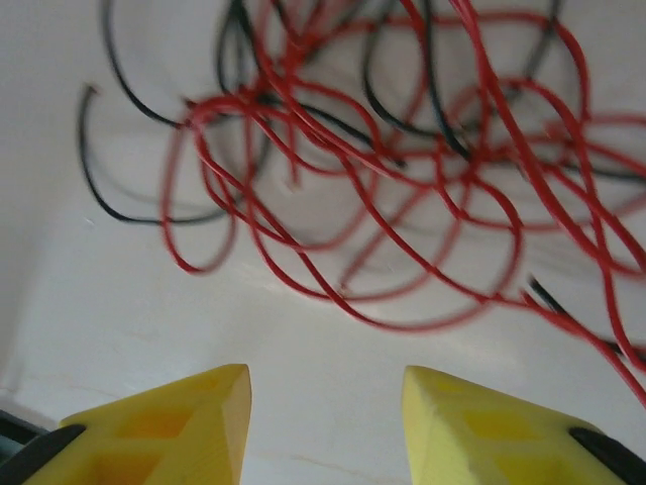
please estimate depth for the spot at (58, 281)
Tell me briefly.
The camera is 9.3 inches from the spot at (58, 281).
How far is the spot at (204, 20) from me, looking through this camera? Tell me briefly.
Approximately 6.8 inches.
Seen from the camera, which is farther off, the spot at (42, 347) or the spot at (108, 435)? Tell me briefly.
I think the spot at (42, 347).
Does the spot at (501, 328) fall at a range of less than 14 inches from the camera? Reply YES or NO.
YES
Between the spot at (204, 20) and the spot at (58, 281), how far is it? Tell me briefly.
That's roughly 6.8 inches.
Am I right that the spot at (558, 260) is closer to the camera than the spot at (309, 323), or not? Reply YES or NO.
YES
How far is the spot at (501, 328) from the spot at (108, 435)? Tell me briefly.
It comes to 6.4 inches.
